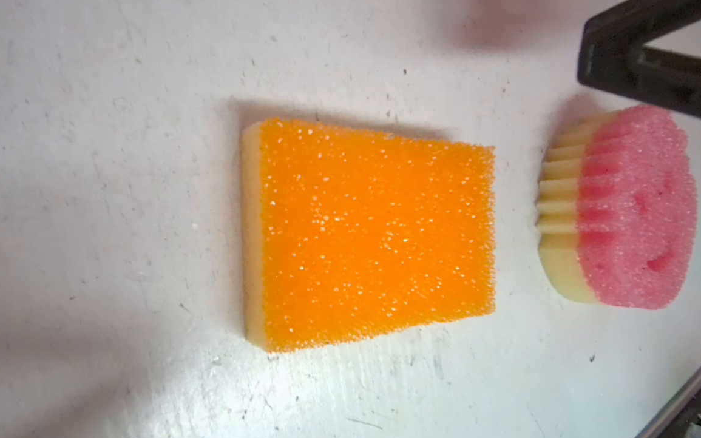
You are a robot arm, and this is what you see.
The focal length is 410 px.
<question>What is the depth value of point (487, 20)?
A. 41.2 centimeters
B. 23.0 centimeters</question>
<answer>B. 23.0 centimeters</answer>
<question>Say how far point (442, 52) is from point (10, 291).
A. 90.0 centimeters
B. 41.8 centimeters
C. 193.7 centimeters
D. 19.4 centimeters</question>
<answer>D. 19.4 centimeters</answer>
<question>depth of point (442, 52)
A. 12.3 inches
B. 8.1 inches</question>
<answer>B. 8.1 inches</answer>
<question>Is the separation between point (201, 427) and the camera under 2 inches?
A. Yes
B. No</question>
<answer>B. No</answer>
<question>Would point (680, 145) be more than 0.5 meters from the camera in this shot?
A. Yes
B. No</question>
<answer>B. No</answer>
